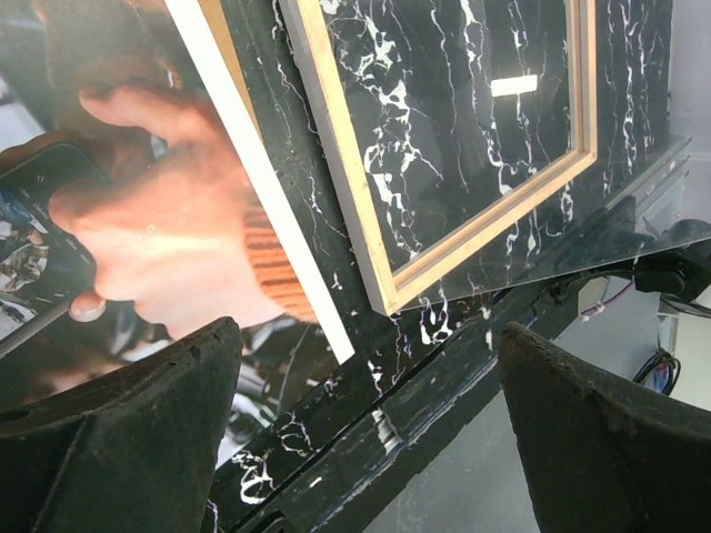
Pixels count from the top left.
The point at (408,136) is at a depth of 38.2 centimeters.
Checking the point at (384,327) against the point at (123,492), the farther from the camera turns out to be the point at (384,327).
In this image, the depth of the point at (500,69) is roughly 43.0 centimeters.
In terms of distance to the camera, between the point at (668,26) and the point at (394,172) the larger belongs to the point at (668,26).
From where the picture was taken, the point at (112,101) is about 25.0 centimeters away.
Straight-line distance, the point at (384,327) to the point at (500,69): 25.5 centimeters.
